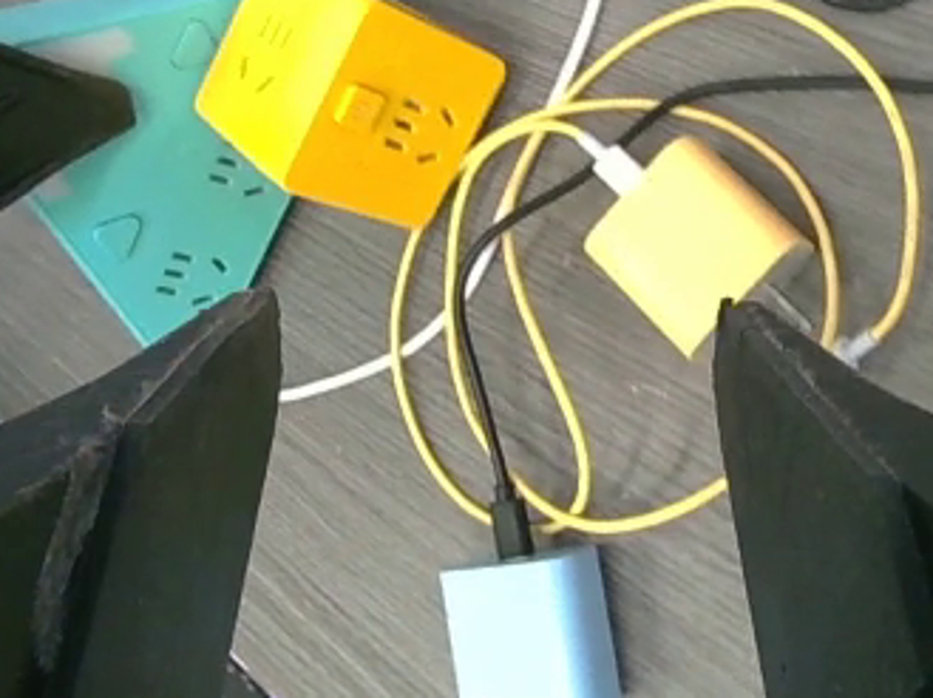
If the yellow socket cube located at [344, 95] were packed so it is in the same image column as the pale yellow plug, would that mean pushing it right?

yes

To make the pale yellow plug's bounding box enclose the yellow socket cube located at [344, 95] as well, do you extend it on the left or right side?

left

